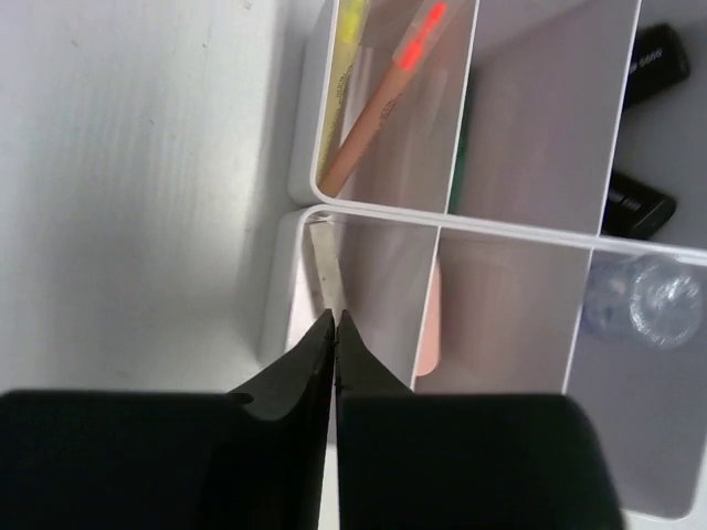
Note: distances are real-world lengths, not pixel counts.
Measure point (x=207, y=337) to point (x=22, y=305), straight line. They're about 8.6 cm apart.
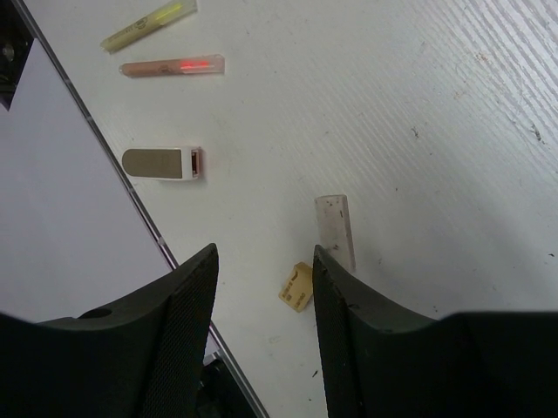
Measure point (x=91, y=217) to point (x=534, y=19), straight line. They're about 43.3 cm apart.
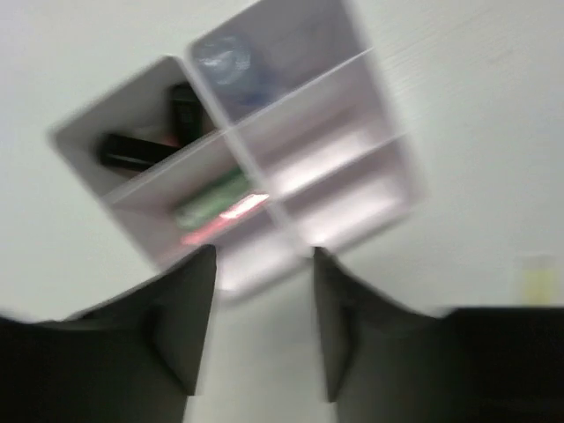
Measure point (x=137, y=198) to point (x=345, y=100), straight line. They're about 17.1 cm apart.
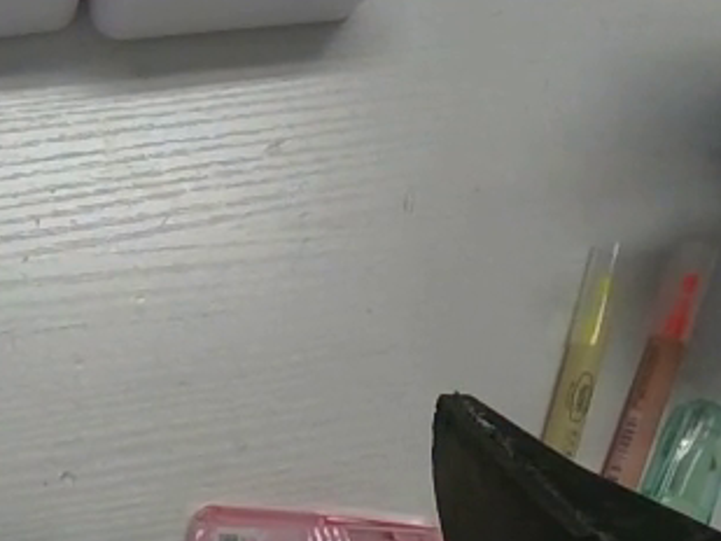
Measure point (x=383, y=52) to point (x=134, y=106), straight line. They're about 8.8 cm apart.
